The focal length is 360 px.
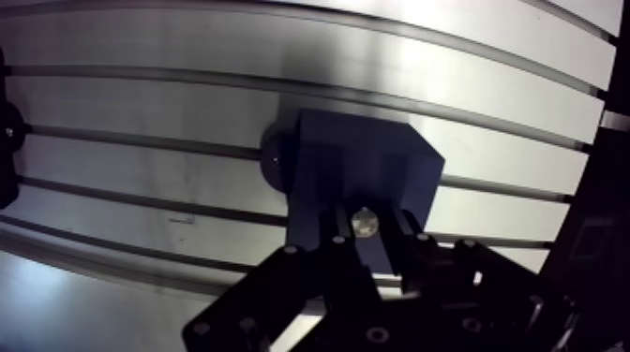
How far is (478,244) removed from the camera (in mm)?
129

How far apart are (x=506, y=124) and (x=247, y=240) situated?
0.727 feet

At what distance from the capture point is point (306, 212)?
184mm

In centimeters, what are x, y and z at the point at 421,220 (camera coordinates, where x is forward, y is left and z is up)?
(18.7, -6.5, -2.2)

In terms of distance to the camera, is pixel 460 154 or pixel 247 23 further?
pixel 460 154

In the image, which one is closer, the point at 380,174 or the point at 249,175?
the point at 380,174

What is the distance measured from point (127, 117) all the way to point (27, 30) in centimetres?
11.9

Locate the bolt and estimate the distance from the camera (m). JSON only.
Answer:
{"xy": [363, 220], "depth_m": 0.179}

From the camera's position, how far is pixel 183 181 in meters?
0.255

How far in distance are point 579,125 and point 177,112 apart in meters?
0.319

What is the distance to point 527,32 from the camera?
20.7 centimetres

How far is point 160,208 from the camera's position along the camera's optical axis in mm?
266

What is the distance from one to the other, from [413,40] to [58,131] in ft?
0.914

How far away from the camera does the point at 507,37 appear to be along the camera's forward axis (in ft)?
0.687

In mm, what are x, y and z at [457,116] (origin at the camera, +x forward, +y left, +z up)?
(242, -113, 46)

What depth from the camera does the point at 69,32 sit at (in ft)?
0.679

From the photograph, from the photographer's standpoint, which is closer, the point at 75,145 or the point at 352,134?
the point at 352,134

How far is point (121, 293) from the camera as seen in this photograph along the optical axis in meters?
0.288

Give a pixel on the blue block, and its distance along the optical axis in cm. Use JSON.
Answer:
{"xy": [362, 173], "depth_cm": 17.7}
